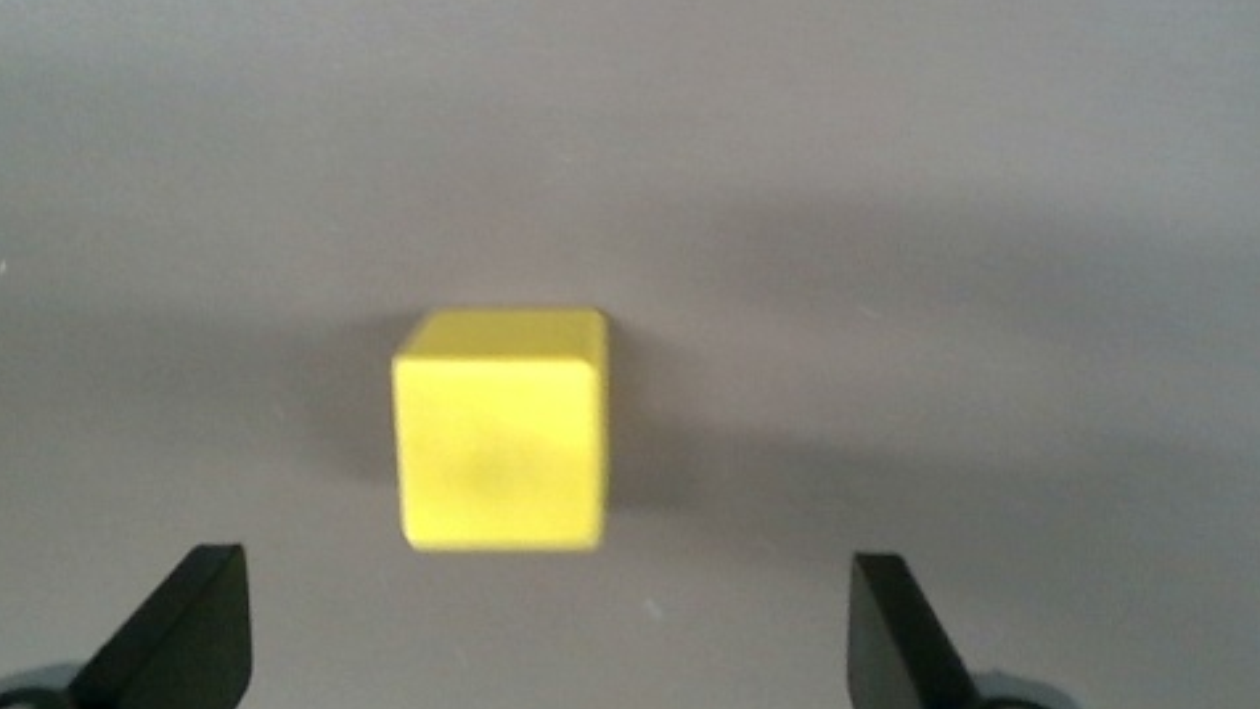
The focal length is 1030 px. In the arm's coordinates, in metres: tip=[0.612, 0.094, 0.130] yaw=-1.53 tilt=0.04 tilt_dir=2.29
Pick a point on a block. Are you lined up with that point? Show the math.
Block: pixel (501, 427)
Spot straight below the gripper: (589, 402)
Offset right in the image ≈ -0.021 m
Offset up in the image ≈ -0.006 m
Image right, in the arm's axes = (cos(yaw), sin(yaw)) = (cos(-1.53), sin(-1.53)) = (0.041, -0.999)
Image up, in the arm's axes = (-sin(yaw), cos(yaw)) = (0.999, 0.041)
Move = offset right × image right + offset up × image up = -0.021 × (0.041, -0.999) + (-0.006) × (0.999, 0.041) = (-0.007, 0.021) m
New position = tip + move = (0.612, 0.094) + (-0.007, 0.021) = (0.605, 0.115) m
Length of the move = √((-0.007)² + 0.021²) = 0.022 m
Lined up (within 0.02 m)? 0.022 ≥ 0.02, so no
